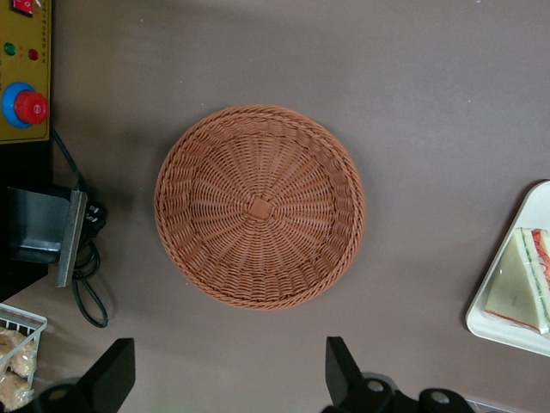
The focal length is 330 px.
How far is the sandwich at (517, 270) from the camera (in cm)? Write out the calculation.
True span ≈ 13.5 cm
Edge pixels: (517, 229), (517, 323)
Apparent span = 323 − 229 = 94 px
Depth = focal length × true span / apparent span = 330 × 13.5 / 94 = 47.4 cm
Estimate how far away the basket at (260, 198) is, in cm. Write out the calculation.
True span ≈ 29.0 cm
Edge pixels: (155, 207), (364, 207)
Apparent span = 364 − 155 = 209 px
Depth = focal length × true span / apparent span = 330 × 29.0 / 209 = 45.8 cm
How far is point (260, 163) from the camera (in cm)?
48.3
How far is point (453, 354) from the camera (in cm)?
55.4
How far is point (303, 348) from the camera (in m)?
0.574
